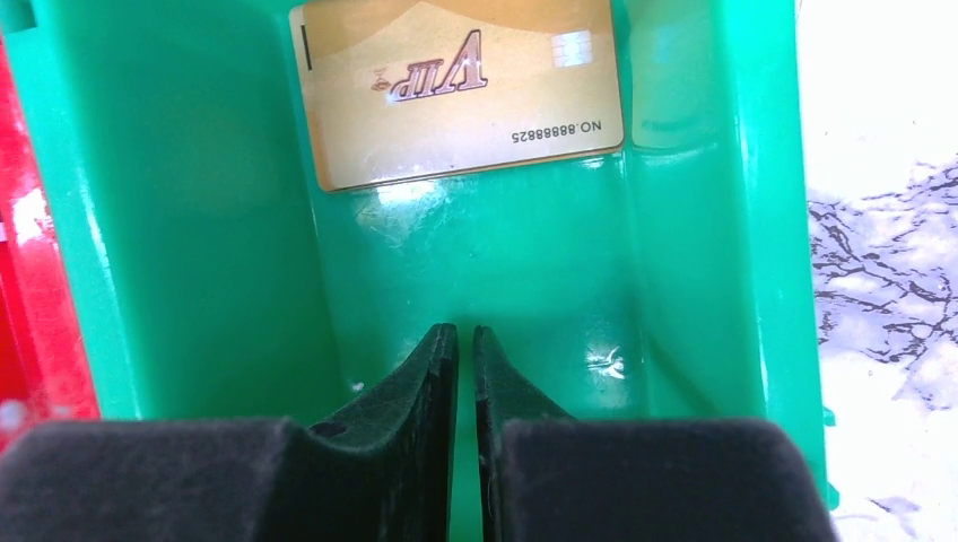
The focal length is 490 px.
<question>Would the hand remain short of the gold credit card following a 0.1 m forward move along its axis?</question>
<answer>Nope.</answer>
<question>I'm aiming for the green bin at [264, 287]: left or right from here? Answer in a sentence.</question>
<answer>For the green bin, it's left.</answer>
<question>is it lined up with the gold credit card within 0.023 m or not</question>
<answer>Nope.</answer>
